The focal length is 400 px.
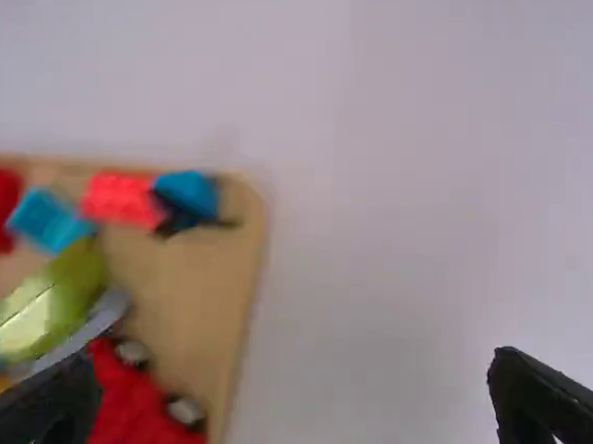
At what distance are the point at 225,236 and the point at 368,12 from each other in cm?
18.2

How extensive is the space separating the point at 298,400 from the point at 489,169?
0.168 meters

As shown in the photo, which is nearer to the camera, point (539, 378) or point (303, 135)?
point (539, 378)

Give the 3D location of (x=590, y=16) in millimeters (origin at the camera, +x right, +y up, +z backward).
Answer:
(177, 124, -243)

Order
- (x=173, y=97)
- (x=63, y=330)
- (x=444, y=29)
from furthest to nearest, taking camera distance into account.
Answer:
(x=173, y=97) > (x=444, y=29) > (x=63, y=330)

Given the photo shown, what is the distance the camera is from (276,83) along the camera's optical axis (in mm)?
278

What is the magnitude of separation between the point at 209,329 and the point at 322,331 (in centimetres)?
6.7

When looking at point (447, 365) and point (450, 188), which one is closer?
point (447, 365)

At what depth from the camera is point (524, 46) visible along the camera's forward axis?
247 mm

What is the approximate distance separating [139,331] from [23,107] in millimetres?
221

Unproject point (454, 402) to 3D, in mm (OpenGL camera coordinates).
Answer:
(80, -91, -203)

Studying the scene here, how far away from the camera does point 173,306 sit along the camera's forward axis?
24.6cm

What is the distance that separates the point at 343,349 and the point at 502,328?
83 mm

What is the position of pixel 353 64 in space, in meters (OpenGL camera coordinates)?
(0.038, 0.105, -0.269)

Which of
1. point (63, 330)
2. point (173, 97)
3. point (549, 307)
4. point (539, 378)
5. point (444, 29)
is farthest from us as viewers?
point (173, 97)

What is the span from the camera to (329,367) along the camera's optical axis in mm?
221

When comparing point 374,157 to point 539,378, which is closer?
point 539,378

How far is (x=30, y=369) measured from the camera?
0.743 feet

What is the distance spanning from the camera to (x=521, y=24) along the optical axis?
251 millimetres

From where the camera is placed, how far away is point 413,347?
0.214 m

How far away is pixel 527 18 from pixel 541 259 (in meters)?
0.153

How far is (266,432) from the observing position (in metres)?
0.219

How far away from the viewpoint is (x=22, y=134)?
0.319 metres
